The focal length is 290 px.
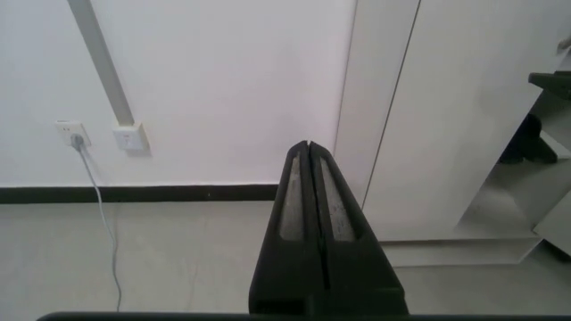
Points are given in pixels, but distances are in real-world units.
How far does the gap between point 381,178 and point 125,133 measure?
51.7 centimetres

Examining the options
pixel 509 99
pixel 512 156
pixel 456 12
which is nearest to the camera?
pixel 456 12

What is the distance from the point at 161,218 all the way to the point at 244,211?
20.8 centimetres

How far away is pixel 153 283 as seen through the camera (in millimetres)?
618

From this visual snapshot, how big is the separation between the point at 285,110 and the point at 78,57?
0.40 m

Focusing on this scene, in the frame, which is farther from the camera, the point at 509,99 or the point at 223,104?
the point at 223,104

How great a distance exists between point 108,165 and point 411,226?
68.1 centimetres

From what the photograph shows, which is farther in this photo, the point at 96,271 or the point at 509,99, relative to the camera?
the point at 96,271

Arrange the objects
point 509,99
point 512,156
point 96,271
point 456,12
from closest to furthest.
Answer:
point 456,12 → point 509,99 → point 512,156 → point 96,271

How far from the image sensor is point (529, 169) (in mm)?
604

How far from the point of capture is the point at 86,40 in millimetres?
499

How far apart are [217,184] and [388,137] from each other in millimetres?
457

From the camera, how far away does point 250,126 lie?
0.64m

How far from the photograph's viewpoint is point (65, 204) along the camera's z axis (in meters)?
0.74

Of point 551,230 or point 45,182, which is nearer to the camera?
point 551,230

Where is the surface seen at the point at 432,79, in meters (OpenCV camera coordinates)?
(0.183, -0.105, 0.355)

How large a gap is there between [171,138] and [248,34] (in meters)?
0.28

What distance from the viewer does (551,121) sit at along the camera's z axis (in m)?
0.56

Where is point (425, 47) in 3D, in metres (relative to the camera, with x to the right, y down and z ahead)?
(0.161, -0.134, 0.328)

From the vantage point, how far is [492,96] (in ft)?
1.24

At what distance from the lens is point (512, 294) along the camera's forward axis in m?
0.63

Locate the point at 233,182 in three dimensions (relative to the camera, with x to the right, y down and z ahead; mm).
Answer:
(-127, 44, 730)

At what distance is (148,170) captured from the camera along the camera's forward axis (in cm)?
69.4
